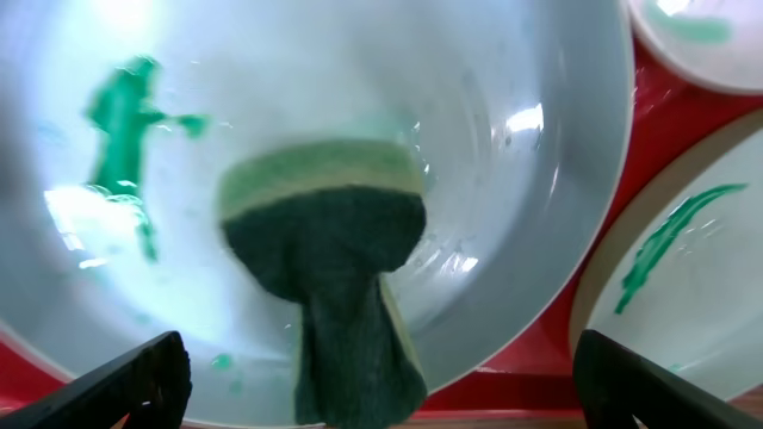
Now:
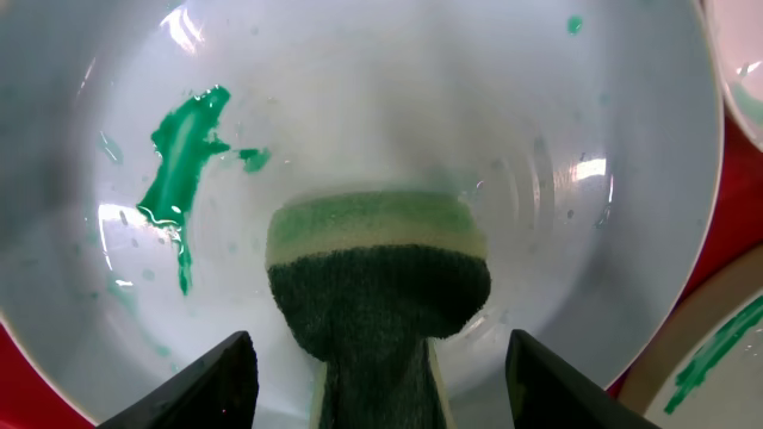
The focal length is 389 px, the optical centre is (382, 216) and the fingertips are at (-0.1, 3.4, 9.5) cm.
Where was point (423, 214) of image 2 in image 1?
[358, 158]
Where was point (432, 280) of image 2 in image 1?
[372, 218]
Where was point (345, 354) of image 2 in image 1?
[308, 293]
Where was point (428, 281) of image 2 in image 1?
[369, 219]
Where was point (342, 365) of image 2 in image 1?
[311, 303]
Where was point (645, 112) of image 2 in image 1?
[564, 35]
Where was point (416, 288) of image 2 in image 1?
[358, 227]
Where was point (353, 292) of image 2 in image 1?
[300, 236]
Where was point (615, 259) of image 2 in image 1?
[553, 179]
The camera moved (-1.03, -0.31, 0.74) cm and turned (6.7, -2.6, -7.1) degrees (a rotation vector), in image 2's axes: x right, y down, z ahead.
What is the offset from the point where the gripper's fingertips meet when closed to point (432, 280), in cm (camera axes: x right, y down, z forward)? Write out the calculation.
Match in image 1: (372, 218)
Lens distortion: small
Corrected for the turn = (372, 218) rotated by (-6.7, 2.6, 7.1) degrees = (387, 263)
Disparity in x = 387 - 432 = -45 px
Pixels from centre = 387 - 382 = 5 px
Depth = (focal length * move right - pixels from centre * move ahead) / disparity = (389 * (-1.03) - 5 * 0.74) / (-45) = (-400.67 - 3.7) / (-45) = -404.37 / (-45) = 9.0 cm
Right of the camera = (x - centre x) * depth / focal length = (432 - 382) * 9.0 / 389 = 1.2 cm
Down from the camera = (y - centre y) * depth / focal length = (280 - 216) * 9.0 / 389 = 1.5 cm
From the fingertips = (right, down, depth) - fingertips = (1.2, 1.5, 9.0) - (-0.1, 3.4, 9.5) = (1.3, -1.9, -0.5) cm
Between the fingers? no
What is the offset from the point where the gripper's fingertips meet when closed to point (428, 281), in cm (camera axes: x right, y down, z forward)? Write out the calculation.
Match in image 1: (369, 219)
Lens distortion: small
Corrected for the turn = (369, 219) rotated by (-6.7, 2.6, 7.1) degrees = (383, 264)
Disparity in x = 383 - 428 = -45 px
Pixels from centre = 383 - 382 = 1 px
Depth = (focal length * move right - pixels from centre * move ahead) / disparity = (389 * (-1.03) - 1 * 0.74) / (-45) = (-400.67 - 0.74) / (-45) = -401.41 / (-45) = 8.9 cm
Right of the camera = (x - centre x) * depth / focal length = (428 - 382) * 8.9 / 389 = 1.1 cm
Down from the camera = (y - centre y) * depth / focal length = (281 - 216) * 8.9 / 389 = 1.5 cm
From the fingertips = (right, down, depth) - fingertips = (1.1, 1.5, 8.9) - (-0.1, 3.4, 9.5) = (1.2, -1.9, -0.6) cm
Between the fingers? no
